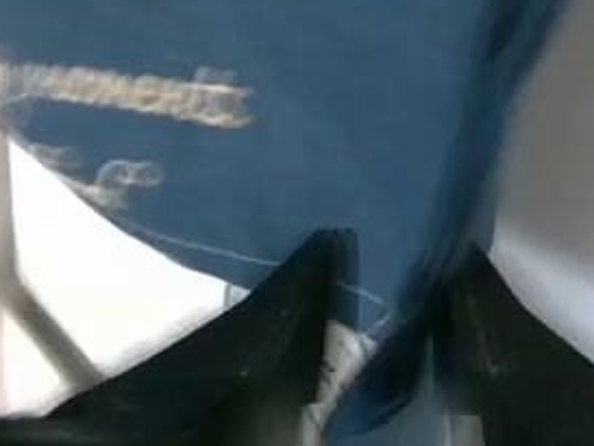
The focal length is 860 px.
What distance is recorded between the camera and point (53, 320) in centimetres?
86.9

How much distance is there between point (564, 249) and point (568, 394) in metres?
0.240

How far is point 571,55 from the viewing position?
0.936 ft

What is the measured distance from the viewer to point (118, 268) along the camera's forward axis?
694 millimetres

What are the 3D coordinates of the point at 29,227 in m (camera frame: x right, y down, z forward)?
(-0.254, 0.002, 0.873)

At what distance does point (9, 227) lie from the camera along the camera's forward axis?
3.088 ft

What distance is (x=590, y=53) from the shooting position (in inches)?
10.93

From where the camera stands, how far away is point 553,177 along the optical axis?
0.995 feet

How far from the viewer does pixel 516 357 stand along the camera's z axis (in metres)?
0.089

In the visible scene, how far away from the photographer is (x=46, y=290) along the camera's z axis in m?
0.860

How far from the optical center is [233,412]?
0.081 meters

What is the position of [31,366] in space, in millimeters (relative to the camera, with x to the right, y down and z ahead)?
(-260, 140, 916)

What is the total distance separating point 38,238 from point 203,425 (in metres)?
0.820

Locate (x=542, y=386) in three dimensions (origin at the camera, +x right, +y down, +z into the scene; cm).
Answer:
(2.3, 1.5, 8.0)
